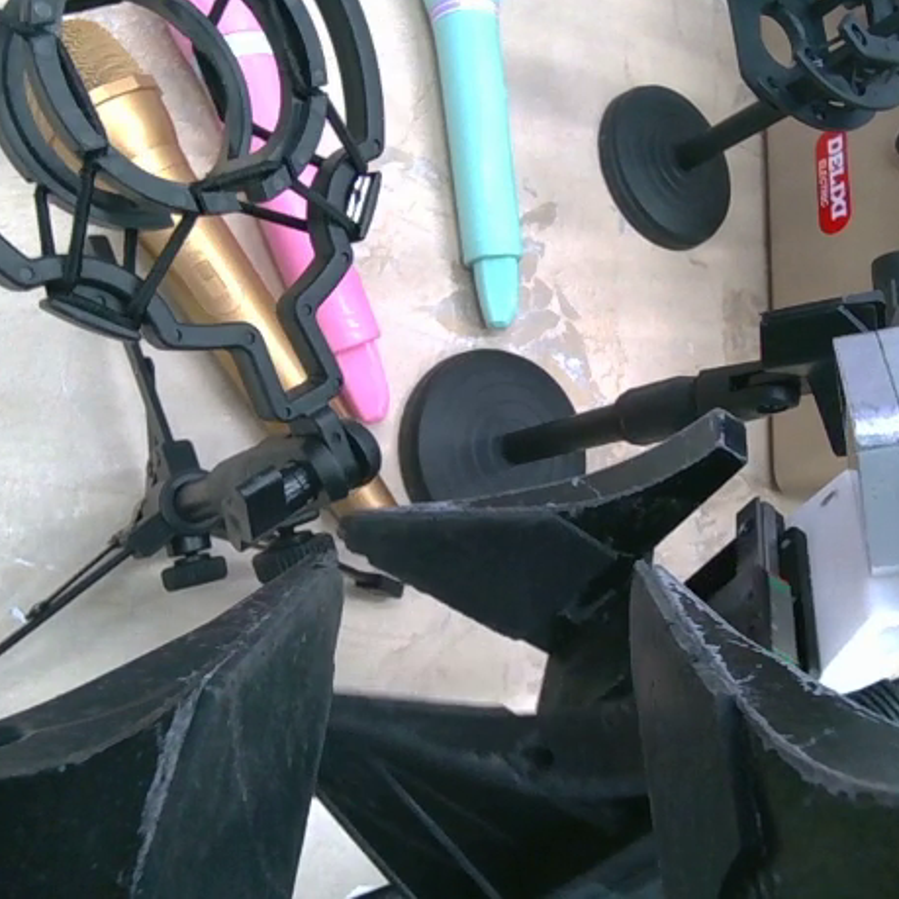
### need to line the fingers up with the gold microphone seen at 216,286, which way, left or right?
left

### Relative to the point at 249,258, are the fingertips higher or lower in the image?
lower

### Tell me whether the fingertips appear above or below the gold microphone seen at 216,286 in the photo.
below

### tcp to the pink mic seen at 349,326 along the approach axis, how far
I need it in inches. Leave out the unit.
8.1

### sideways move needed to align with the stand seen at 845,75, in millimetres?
right by 150

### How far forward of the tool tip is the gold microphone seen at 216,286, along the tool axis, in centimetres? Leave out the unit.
19.1

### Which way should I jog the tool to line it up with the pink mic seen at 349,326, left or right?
left

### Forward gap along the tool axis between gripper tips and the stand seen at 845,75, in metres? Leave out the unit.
0.290

